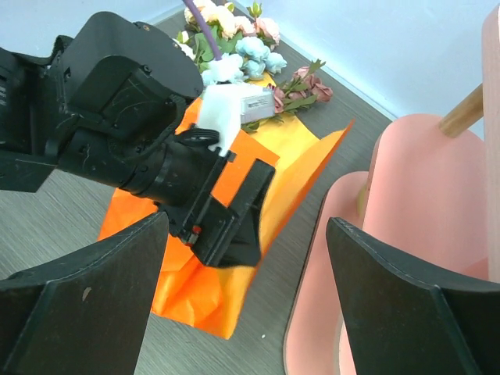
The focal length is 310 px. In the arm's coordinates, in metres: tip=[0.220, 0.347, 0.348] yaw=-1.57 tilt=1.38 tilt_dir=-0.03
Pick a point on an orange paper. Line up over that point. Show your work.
Orange paper: at (198, 296)
Spot straight below the gripper: (217, 306)
Offset right in the image ≈ -0.025 m
Offset up in the image ≈ 0.013 m
Image right, in the arm's axes = (cos(yaw), sin(yaw)) = (cos(-1.57), sin(-1.57)) = (0.001, -1.000)
Image up, in the arm's axes = (-sin(yaw), cos(yaw)) = (1.000, 0.001)
Move = offset right * image right + offset up * image up = -0.025 * (0.001, -1.000) + 0.013 * (1.000, 0.001) = (0.013, 0.025) m
New position = tip + move = (0.220, 0.347) + (0.013, 0.025) = (0.233, 0.372) m
Length of the move = sqrt(0.013^2 + 0.025^2) = 0.028 m
Already lined up (within 0.02 m)? 0.028 >= 0.02, so no
